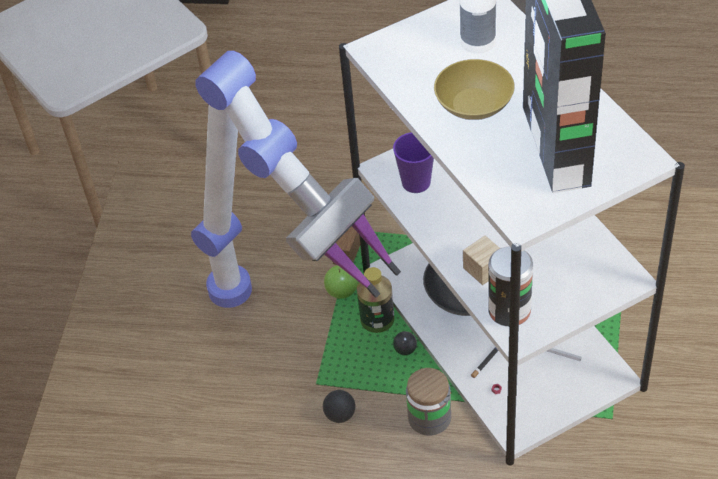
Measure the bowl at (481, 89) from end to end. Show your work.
Physical size ≈ 11.7 cm
Edges: (434, 89), (514, 89)
Size in pixels = 514 − 434 = 80 px
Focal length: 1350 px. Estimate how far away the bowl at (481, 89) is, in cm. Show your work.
Distance from the camera = focal length × physical size ÷ size in pixels = 1350 × 11.7 ÷ 80 = 197.4 cm
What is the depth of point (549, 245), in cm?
216.8
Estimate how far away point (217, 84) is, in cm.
198.7
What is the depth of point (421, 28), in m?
2.116
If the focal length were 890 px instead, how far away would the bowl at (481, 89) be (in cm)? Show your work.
Distance from the camera = focal length × physical size ÷ size in pixels = 890 × 11.7 ÷ 80 = 130.2 cm
